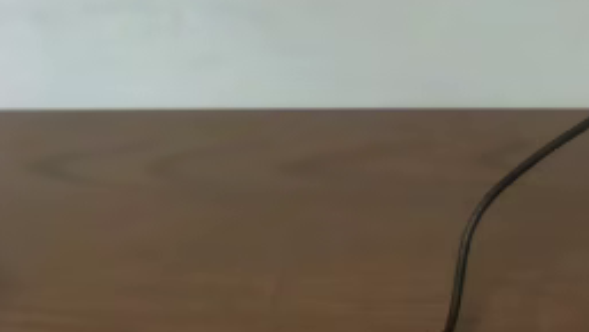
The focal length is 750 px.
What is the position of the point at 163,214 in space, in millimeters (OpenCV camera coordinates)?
(-84, 33, 509)

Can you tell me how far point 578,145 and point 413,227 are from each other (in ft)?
0.538

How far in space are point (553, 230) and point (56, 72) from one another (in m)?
0.445

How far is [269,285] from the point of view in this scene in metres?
0.420

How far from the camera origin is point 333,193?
50.5cm

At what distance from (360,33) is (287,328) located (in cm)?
29.4

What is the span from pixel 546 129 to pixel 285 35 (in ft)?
0.726

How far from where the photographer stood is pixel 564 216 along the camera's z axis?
0.446m

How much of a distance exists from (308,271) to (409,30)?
249mm

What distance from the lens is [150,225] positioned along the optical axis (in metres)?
0.495

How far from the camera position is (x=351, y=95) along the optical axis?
2.057ft

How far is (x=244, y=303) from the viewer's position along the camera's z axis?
40.8cm

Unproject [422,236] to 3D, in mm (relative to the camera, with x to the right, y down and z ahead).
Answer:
(79, 43, 445)

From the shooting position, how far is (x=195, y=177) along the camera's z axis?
1.802 ft

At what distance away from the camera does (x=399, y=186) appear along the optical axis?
504 mm

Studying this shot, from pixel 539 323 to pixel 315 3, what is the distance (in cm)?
33.4

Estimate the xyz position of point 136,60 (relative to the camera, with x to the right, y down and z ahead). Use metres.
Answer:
(-0.128, -0.086, 0.653)

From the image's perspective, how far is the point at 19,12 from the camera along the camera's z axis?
0.656 m
